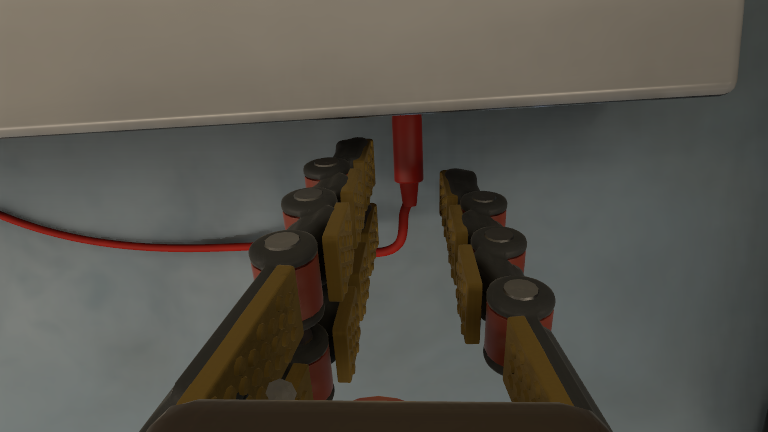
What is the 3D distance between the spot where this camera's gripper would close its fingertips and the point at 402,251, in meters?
0.081

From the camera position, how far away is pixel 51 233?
0.830 ft

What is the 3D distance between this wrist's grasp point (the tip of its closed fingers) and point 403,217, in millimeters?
31

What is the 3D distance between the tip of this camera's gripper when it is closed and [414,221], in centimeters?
7.5

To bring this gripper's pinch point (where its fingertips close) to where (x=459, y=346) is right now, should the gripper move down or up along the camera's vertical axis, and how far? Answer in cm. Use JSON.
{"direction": "down", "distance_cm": 7.0}

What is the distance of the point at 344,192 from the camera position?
13.2cm

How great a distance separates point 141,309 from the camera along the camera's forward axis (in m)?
0.264

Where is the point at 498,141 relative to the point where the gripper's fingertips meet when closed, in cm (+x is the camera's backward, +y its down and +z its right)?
(-6.3, -3.5, 4.7)

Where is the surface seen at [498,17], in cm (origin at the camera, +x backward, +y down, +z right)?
(-13.5, -5.6, 3.2)

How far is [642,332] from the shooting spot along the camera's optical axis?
0.248 metres

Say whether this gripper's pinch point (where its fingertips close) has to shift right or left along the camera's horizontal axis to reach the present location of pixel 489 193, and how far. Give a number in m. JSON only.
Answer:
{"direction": "right", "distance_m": 0.026}

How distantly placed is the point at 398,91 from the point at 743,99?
7.10 inches

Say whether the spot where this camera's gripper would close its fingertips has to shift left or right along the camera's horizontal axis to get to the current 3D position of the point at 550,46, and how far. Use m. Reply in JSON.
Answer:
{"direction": "right", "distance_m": 0.039}

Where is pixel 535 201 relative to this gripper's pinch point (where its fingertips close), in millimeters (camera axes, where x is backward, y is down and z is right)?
(-69, -7, 66)

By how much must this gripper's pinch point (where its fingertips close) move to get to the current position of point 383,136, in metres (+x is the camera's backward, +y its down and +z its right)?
(-0.066, -0.038, -0.008)

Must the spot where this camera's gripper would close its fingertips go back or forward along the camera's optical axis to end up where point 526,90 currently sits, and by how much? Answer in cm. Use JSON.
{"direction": "back", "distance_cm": 3.0}

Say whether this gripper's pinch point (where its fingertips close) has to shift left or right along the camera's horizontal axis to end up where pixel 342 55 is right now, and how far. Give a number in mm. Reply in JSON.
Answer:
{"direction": "left", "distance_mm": 20}

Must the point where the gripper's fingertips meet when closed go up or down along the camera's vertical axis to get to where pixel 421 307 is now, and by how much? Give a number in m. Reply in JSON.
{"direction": "down", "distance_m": 0.049}

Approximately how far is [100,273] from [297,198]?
191mm

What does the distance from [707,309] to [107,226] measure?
312 mm
